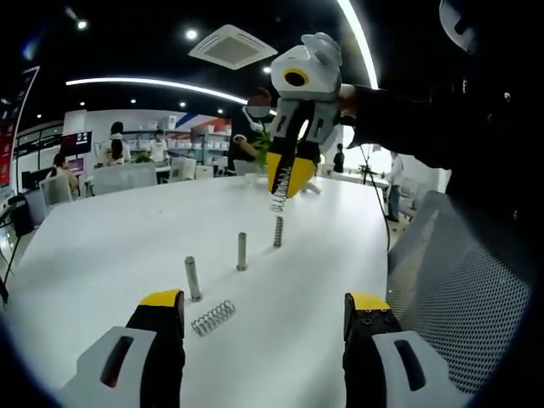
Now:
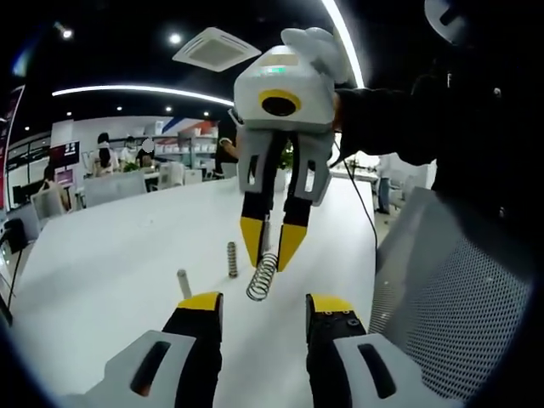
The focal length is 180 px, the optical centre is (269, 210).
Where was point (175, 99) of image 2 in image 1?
[190, 94]
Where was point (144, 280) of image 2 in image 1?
[149, 268]
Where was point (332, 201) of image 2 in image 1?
[344, 204]
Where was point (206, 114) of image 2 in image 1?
[220, 111]
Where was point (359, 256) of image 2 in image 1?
[371, 258]
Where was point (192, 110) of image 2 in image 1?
[206, 106]
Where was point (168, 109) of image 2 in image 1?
[182, 104]
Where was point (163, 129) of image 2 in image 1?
[176, 124]
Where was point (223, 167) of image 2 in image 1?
[235, 164]
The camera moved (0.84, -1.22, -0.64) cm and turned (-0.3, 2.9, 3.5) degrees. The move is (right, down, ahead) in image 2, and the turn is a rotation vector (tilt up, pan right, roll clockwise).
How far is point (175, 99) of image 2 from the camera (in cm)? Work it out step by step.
In image 1: (190, 94)
Lens distortion: too large to triangulate
Depth ~ 342.6 cm
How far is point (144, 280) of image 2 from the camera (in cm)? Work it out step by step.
In image 1: (149, 268)
Lens distortion: too large to triangulate
Depth ~ 22.2 cm
